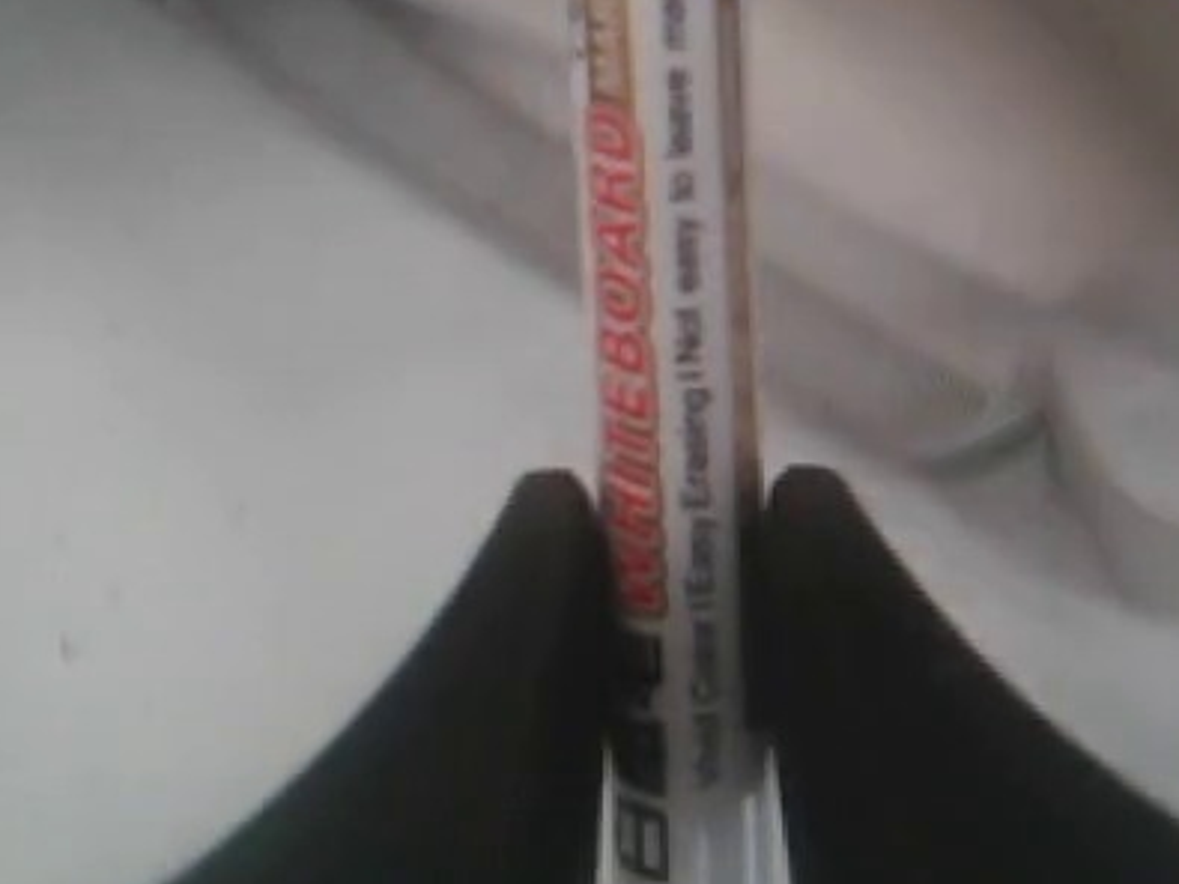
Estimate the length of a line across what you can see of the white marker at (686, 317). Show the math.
Physical size ≈ 1.1 cm
Opposite edges: (591, 322), (749, 314)
Size in pixels = sqrt((749 - 591)^2 + (322 - 314)^2) = 158 px
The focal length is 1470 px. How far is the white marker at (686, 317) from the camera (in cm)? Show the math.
Distance = focal length * physical size / size in pixels = 1470 * 1.1 / 158 = 10.2 cm
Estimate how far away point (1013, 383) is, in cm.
23.5
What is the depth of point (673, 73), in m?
0.100
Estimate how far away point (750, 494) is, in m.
0.109
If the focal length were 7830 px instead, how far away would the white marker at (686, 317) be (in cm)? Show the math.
Distance = focal length * physical size / size in pixels = 7830 * 1.1 / 158 = 54.5 cm
